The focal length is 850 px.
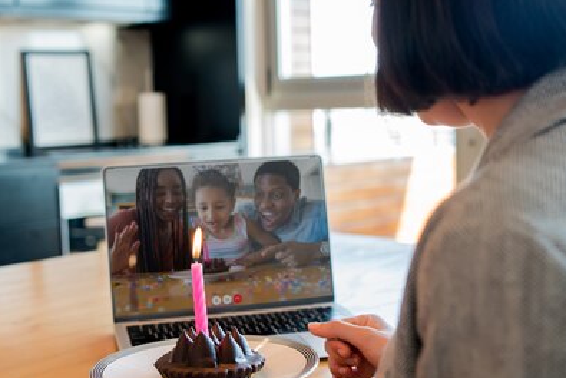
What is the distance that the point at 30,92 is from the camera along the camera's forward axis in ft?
12.9

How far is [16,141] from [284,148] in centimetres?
135

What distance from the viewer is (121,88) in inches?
172

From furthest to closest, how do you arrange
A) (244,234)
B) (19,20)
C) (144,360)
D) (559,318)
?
(19,20) → (244,234) → (144,360) → (559,318)

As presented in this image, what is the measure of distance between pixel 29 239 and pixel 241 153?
3.92ft

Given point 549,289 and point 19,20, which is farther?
point 19,20

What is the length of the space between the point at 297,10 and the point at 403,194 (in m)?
1.09

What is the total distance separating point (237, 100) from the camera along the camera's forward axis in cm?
417

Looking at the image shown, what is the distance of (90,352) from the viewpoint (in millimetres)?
1213

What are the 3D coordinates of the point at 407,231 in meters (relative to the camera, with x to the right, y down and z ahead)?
(0.61, 0.21, 4.18)

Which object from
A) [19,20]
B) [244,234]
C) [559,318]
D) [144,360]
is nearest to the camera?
[559,318]

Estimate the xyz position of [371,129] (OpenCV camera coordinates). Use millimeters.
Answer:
(423, -284, 4063)

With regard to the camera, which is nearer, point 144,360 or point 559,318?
point 559,318

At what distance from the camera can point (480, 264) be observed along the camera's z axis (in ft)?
1.96

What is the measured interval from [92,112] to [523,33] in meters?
3.69

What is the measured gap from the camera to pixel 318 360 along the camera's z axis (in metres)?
1.07

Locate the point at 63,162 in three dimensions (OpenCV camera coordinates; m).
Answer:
(-0.91, -0.11, 3.50)

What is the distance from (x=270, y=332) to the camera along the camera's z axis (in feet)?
4.04

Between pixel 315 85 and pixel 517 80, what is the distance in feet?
11.3

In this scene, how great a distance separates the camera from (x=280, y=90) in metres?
4.31

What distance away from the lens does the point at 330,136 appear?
13.8 ft

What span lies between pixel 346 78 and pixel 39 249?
63.4 inches

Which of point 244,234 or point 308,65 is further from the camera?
point 308,65
